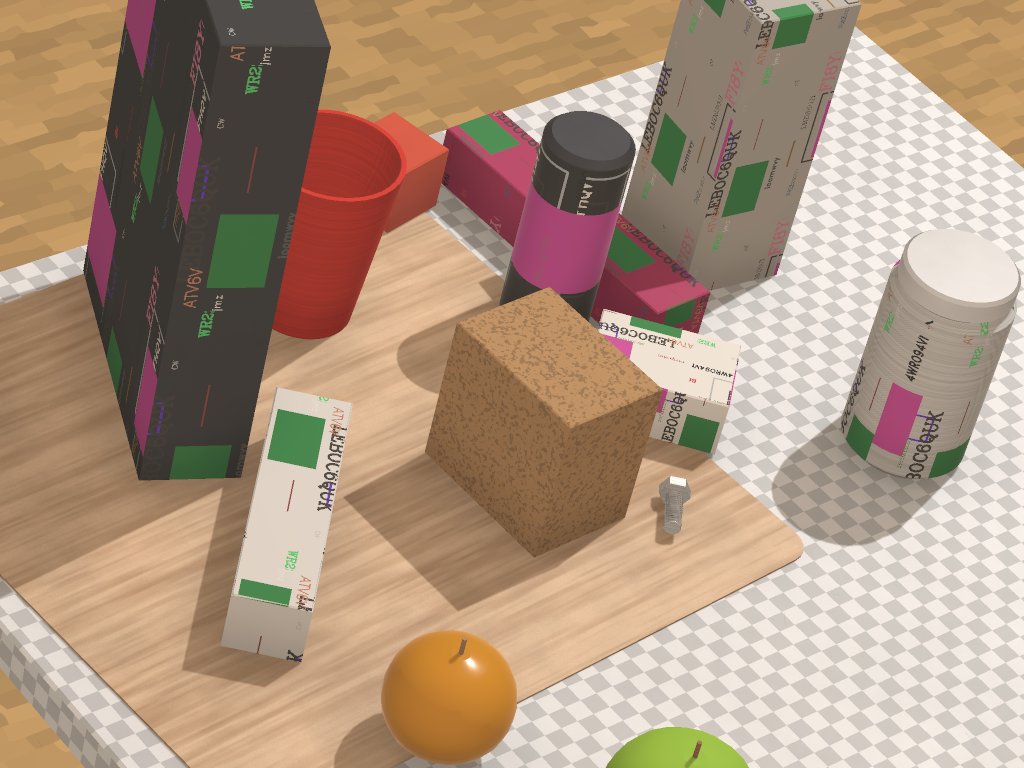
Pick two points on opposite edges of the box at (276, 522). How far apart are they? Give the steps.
True span ~ 4.2 cm
Endpoints: (248, 516), (327, 533)
Span in the image = sqrt((327 - 248)**2 + (533 - 516)**2) = 81 px
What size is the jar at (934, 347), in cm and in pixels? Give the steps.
True span ~ 14.5 cm
Endpoints: (891, 474), (973, 234)
Span in the image = sqrt((973 - 891)**2 + (474 - 234)**2) = 254 px
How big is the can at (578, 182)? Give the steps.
True span ~ 10.4 cm
Endpoints: (551, 288), (596, 113)
Span in the image = sqrt((596 - 551)**2 + (288 - 113)**2) = 181 px
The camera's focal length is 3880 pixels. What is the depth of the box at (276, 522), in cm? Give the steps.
Distance = focal length * true span / span in the image = 3880 * 4.2 / 81 = 201.2 cm
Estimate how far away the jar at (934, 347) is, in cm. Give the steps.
Distance = focal length * true span / span in the image = 3880 * 14.5 / 254 = 221.5 cm
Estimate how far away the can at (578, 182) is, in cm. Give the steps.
Distance = focal length * true span / span in the image = 3880 * 10.4 / 181 = 222.9 cm
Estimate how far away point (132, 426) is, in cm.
209.1
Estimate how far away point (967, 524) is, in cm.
219.3
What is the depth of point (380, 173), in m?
2.181
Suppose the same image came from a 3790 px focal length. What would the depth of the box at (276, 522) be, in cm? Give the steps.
Distance = focal length * true span / span in the image = 3790 * 4.2 / 81 = 196.5 cm
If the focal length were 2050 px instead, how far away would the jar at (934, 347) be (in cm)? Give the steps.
Distance = focal length * true span / span in the image = 2050 * 14.5 / 254 = 117.0 cm
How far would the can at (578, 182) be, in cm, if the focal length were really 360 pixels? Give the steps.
Distance = focal length * true span / span in the image = 360 * 10.4 / 181 = 20.7 cm
